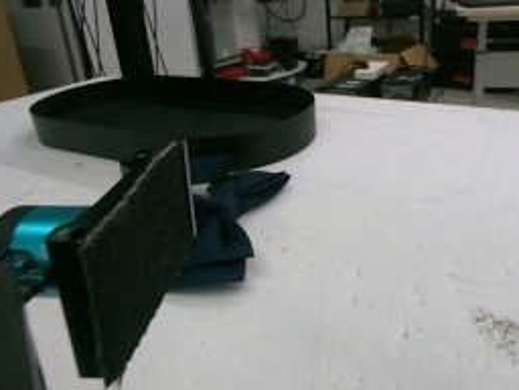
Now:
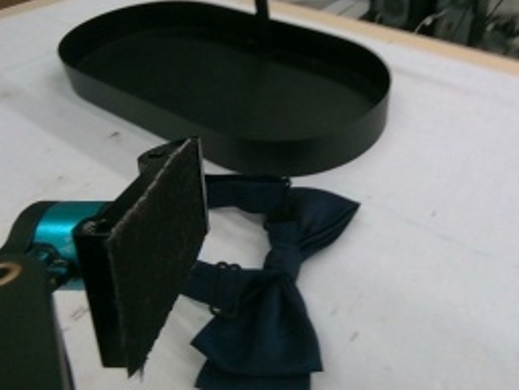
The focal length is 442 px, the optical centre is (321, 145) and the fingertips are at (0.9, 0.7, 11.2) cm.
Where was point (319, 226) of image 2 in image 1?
[255, 182]
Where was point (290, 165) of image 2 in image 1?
[235, 161]
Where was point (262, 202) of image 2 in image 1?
[207, 172]
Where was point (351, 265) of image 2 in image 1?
[283, 214]
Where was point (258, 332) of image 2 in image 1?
[199, 242]
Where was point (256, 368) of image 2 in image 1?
[195, 259]
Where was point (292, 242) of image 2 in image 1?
[231, 191]
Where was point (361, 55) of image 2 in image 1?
[292, 93]
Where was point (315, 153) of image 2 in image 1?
[254, 151]
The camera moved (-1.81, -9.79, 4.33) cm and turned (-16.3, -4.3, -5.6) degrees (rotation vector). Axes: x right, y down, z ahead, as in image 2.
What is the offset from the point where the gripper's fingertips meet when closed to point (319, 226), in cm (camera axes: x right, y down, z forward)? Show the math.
In image 1: (255, 182)
Lens distortion: small
Without the rotation = (255, 182) rotated by (16.3, 4.3, 5.6) degrees = (291, 50)
Shift in y = 50 - 226 = -176 px
Pixels from centre = 50 - 145 = -95 px
Depth = (focal length * move down - pixels from centre * move ahead) / shift = (442 * (-9.79) - (-95) * 4.33) / (-176) = (-4327.18 - (-411.35)) / (-176) = -3915.83 / (-176) = 22.2 cm
Right of the camera = (x - centre x) * depth / focal length = (319 - 321) * 22.2 / 442 = -0.1 cm
Down from the camera = (y - centre y) * depth / focal length = (226 - 145) * 22.2 / 442 = 4.1 cm
From the fingertips = (right, down, depth) - fingertips = (-0.1, 4.1, 22.2) - (0.9, 0.7, 11.2) = (-1.0, 3.4, 11.0) cm
Between the fingers? no
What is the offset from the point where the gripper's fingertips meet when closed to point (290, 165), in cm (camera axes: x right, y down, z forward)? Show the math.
In image 1: (235, 161)
Lens distortion: small
Without the rotation = (235, 161) rotated by (16.3, 4.3, 5.6) degrees = (272, 26)
Shift in y = 26 - 165 = -139 px
Pixels from centre = 26 - 145 = -119 px
Depth = (focal length * move down - pixels from centre * move ahead) / shift = (442 * (-9.79) - (-119) * 4.33) / (-139) = (-4327.18 - (-515.27)) / (-139) = -3811.91 / (-139) = 27.4 cm
Right of the camera = (x - centre x) * depth / focal length = (290 - 321) * 27.4 / 442 = -1.9 cm
Down from the camera = (y - centre y) * depth / focal length = (165 - 145) * 27.4 / 442 = 1.2 cm
From the fingertips = (right, down, depth) - fingertips = (-1.9, 1.2, 27.4) - (0.9, 0.7, 11.2) = (-2.8, 0.5, 16.2) cm
Between the fingers? no
